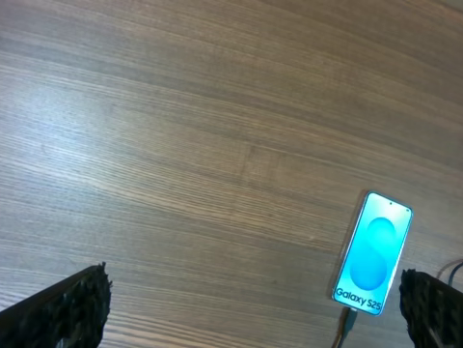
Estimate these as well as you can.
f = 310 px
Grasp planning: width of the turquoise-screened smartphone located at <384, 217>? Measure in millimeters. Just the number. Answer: 69
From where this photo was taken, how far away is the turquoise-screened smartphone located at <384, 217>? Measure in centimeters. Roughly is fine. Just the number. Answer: 41
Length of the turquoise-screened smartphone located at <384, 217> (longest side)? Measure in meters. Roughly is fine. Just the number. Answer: 0.14
